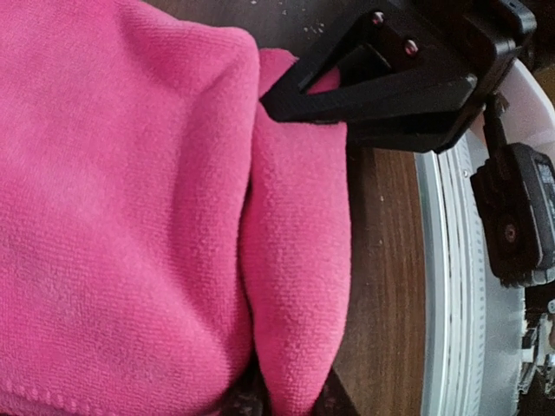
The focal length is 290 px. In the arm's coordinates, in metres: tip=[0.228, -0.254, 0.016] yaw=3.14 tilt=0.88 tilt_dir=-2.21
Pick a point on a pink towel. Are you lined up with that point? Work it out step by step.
Pink towel: at (176, 242)
Spot straight below the gripper: (267, 360)
Offset right in the picture ≈ -0.039 m
Offset up in the picture ≈ 0.041 m
Picture right, in the arm's axes = (cos(yaw), sin(yaw)) = (cos(3.14), sin(3.14)) = (-1.000, 0.002)
Picture up, in the arm's axes = (-sin(yaw), cos(yaw)) = (-0.002, -1.000)
Move = offset right × picture right + offset up × picture up = -0.039 × (-1.000, 0.002) + 0.041 × (-0.002, -1.000) = (0.039, -0.041) m
Goal = tip + move = (0.228, -0.254) + (0.039, -0.041) = (0.267, -0.295) m
Length of the move = √(0.039² + (-0.041)²) = 0.057 m
Lined up (within 0.02 m)? 0.057 ≥ 0.02, so no
